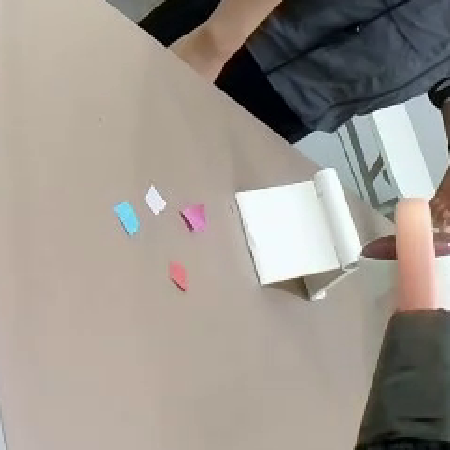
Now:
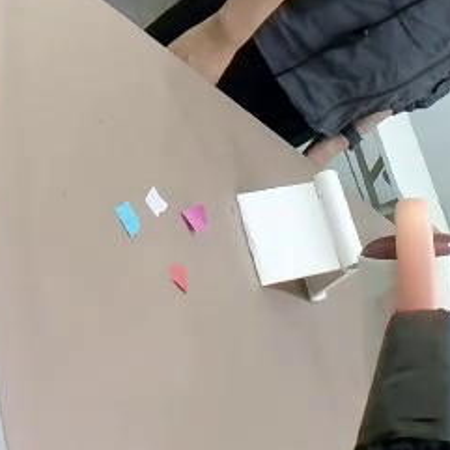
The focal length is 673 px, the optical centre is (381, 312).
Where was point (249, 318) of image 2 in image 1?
[248, 317]
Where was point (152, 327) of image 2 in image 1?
[151, 327]
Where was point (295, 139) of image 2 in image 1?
[294, 137]
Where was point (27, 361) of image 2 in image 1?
[25, 361]
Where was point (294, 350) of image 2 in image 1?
[293, 349]
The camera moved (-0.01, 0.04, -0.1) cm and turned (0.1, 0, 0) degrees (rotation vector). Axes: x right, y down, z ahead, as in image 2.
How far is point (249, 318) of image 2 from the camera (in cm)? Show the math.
Match in image 1: (248, 317)
Lens distortion: small
With the camera's turn undone = (248, 317) rotated by (-0.1, 0, 0) degrees = (248, 318)
Disparity in x = 248 − 249 = -1 px, too small to triangulate
Depth ≈ 61.4 cm
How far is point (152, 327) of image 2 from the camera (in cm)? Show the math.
Match in image 1: (151, 327)
Lens distortion: too large to triangulate
Depth ≈ 46.3 cm
